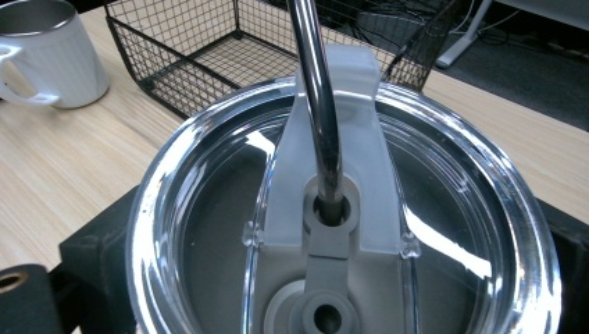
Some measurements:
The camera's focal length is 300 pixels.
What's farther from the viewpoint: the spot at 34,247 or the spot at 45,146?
the spot at 45,146
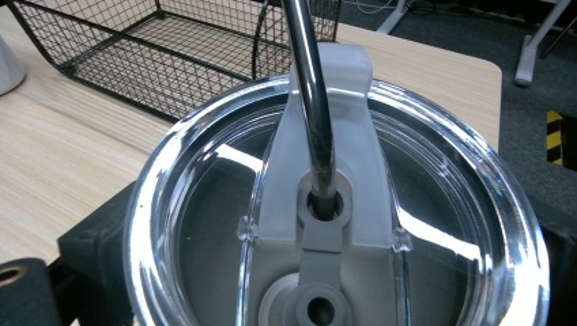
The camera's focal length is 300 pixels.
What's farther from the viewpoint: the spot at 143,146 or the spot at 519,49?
the spot at 519,49
